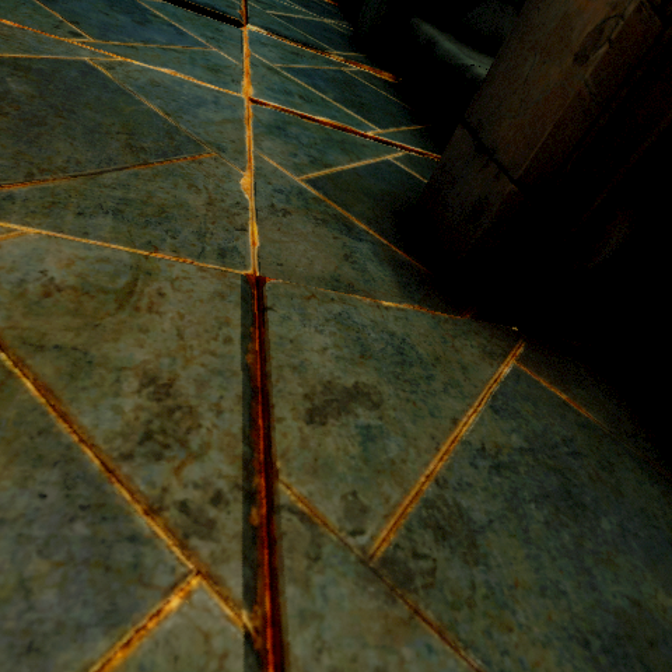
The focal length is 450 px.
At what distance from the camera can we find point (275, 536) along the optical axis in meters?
0.55

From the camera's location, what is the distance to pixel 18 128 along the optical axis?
3.31 ft

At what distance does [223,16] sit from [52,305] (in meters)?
2.42

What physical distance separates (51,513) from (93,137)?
98cm

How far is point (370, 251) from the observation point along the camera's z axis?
4.01 ft

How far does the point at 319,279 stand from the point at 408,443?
45 centimetres

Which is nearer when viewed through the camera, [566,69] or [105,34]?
[566,69]

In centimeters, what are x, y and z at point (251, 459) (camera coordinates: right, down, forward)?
(-12, 18, 62)

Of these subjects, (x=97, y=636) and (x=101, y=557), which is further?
(x=101, y=557)

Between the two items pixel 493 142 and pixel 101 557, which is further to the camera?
pixel 493 142

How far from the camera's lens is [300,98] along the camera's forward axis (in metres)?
1.91

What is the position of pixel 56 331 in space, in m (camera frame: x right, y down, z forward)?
(-0.42, -0.01, 0.63)

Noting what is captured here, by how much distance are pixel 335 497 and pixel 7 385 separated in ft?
1.53

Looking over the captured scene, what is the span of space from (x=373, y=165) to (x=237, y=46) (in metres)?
1.10

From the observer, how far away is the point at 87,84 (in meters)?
1.30

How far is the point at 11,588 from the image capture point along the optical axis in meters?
0.40

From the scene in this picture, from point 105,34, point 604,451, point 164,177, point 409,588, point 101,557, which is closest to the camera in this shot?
point 101,557

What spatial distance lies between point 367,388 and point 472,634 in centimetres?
39

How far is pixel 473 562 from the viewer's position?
2.08 feet

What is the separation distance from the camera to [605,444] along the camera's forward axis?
95 centimetres

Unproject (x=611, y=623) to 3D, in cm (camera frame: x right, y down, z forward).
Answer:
(38, 41, 65)

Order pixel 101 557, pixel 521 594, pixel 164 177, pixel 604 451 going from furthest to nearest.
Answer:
pixel 164 177, pixel 604 451, pixel 521 594, pixel 101 557

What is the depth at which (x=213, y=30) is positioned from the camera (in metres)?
2.25
